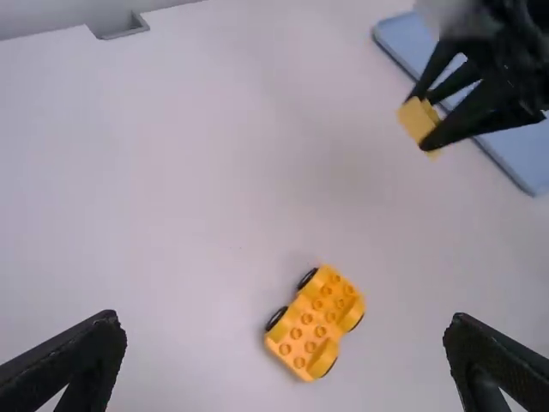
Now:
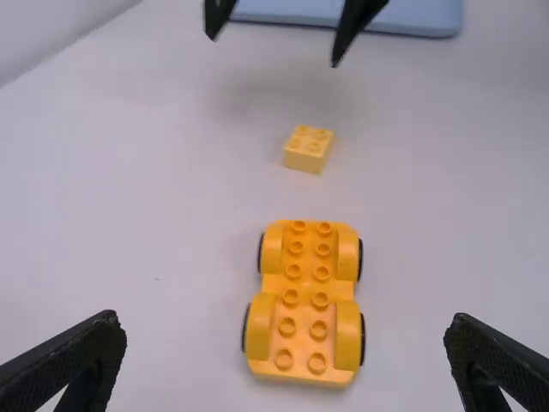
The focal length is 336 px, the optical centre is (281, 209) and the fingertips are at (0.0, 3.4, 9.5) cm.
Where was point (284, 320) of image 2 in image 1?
[297, 329]
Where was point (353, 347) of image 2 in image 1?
[323, 368]
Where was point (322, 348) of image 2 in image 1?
[306, 357]
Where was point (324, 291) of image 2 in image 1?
[326, 328]
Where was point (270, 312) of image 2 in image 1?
[293, 320]
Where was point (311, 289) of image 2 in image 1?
[320, 321]
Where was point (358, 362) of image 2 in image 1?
[319, 375]
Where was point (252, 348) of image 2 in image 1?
[274, 333]
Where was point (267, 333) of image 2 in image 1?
[286, 332]
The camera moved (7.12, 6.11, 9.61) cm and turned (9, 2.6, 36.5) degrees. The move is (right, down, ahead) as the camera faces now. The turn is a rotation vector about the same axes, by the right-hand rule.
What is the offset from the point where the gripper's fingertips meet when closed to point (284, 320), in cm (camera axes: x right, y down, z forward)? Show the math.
Match in image 1: (297, 329)
Lens distortion: small
Without the rotation = (297, 329) rotated by (-9, -2.6, -36.5) degrees = (372, 357)
Disparity in x = 372 − 284 = 88 px
Pixels from centre = 372 − 281 = 91 px
Depth = (focal length × move right − pixels from centre × move ahead) / disparity = (336 × 7.12 − 91 × 9.61) / 88 = (2392.32 − 874.51) / 88 = 1517.81 / 88 = 17.2 cm
Right of the camera = (x − centre x) × depth / focal length = (284 − 281) × 17.2 / 336 = 0.2 cm
Down from the camera = (y − centre y) × depth / focal length = (320 − 209) × 17.2 / 336 = 5.7 cm
From the fingertips = (right, down, depth) − fingertips = (0.2, 5.7, 17.2) − (0.0, 3.4, 9.5) = (0.2, 2.3, 7.7) cm
Would the fingertips close on that exact spot? no
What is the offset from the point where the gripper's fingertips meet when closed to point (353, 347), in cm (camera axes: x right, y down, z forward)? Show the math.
Match in image 1: (323, 368)
Lens distortion: small
Without the rotation = (323, 368) rotated by (-9, -2.6, -36.5) degrees = (420, 375)
Disparity in x = 420 − 353 = 67 px
Pixels from centre = 420 − 281 = 139 px
Depth = (focal length × move right − pixels from centre × move ahead) / disparity = (336 × 7.12 − 139 × 9.61) / 67 = (2392.32 − 1335.79) / 67 = 1056.53 / 67 = 15.8 cm
Right of the camera = (x − centre x) × depth / focal length = (353 − 281) × 15.8 / 336 = 3.4 cm
Down from the camera = (y − centre y) × depth / focal length = (347 − 209) × 15.8 / 336 = 6.5 cm
From the fingertips = (right, down, depth) − fingertips = (3.4, 6.5, 15.8) − (0.0, 3.4, 9.5) = (3.4, 3.1, 6.3) cm
Would the fingertips close on that exact spot? no
